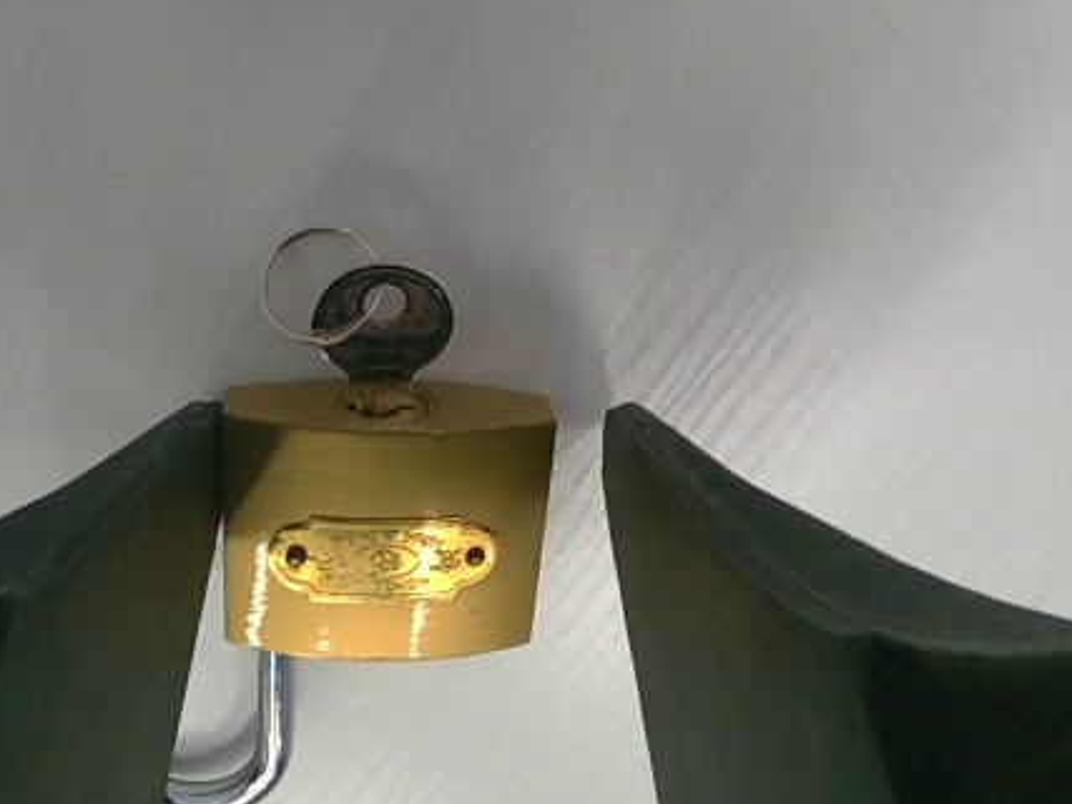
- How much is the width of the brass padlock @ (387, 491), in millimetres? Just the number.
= 46
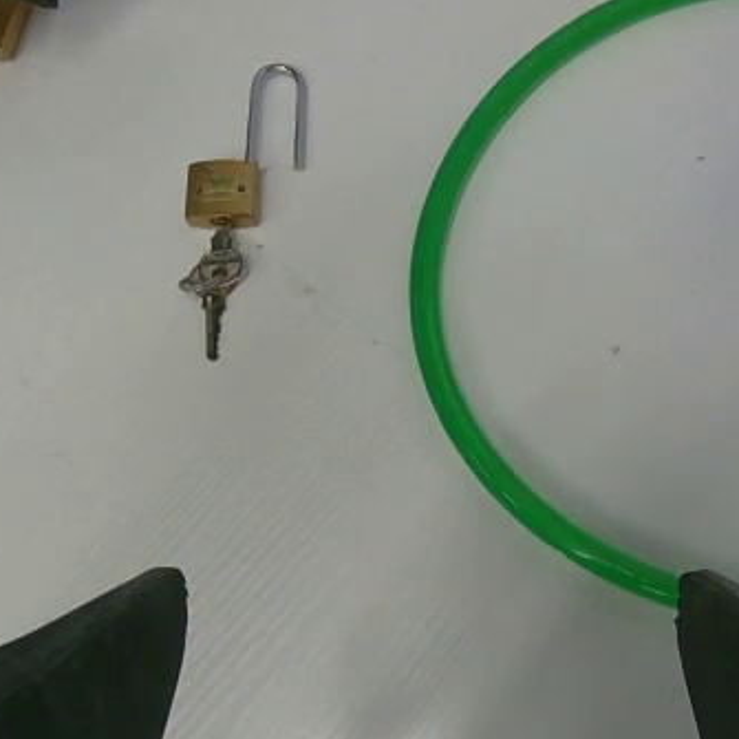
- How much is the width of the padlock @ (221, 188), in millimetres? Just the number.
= 30
